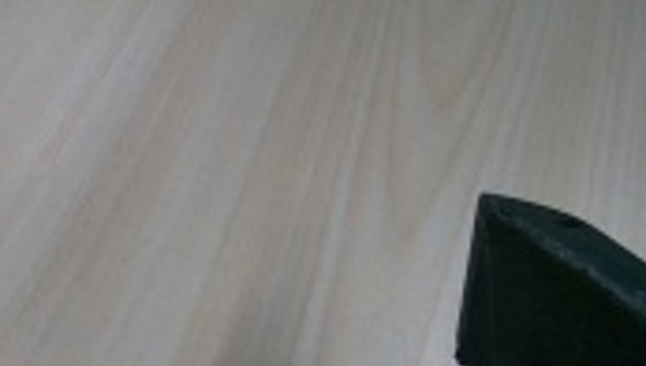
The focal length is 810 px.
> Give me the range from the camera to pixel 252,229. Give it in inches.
7.2 in
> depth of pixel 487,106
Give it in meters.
0.216 m
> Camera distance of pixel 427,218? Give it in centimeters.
19.4 cm
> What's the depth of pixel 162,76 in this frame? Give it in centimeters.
20.2 cm
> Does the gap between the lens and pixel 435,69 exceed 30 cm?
No
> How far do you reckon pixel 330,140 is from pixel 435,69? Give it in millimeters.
38 mm
